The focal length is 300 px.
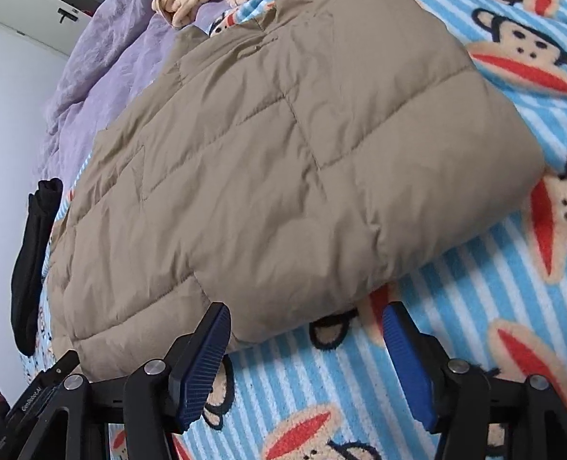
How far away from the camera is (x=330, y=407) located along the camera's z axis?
15.9 centimetres

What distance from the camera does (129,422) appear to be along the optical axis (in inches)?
2.08

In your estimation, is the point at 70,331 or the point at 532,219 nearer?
the point at 532,219

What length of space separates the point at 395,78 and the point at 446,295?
112 mm

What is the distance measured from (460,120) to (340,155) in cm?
5.4

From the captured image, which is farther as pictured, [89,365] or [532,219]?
[89,365]

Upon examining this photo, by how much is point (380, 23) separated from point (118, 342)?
0.904 ft

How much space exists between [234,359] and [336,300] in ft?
0.397

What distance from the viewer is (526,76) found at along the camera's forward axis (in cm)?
10.7

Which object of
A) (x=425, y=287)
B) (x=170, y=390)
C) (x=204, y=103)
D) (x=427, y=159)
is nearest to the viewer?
(x=170, y=390)

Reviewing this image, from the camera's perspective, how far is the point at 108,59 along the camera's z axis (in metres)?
0.654

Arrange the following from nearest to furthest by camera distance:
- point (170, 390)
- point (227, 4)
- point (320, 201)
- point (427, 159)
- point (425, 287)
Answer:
point (170, 390), point (427, 159), point (320, 201), point (425, 287), point (227, 4)

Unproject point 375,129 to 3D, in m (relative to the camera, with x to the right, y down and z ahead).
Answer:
(0.039, -0.043, 0.117)

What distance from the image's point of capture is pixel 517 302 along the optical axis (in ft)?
0.377

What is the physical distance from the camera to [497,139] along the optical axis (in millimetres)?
89

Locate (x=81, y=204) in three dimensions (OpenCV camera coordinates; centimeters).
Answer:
(-21.8, -2.8, 26.4)

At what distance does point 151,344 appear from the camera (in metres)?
0.172

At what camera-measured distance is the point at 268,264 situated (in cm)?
13.0

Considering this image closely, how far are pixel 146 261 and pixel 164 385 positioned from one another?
0.113 meters

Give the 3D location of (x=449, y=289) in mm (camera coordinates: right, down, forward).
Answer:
(88, 32, 138)

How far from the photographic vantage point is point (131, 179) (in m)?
0.207

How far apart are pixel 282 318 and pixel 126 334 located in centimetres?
13.1

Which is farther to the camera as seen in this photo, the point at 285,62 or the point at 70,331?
the point at 70,331
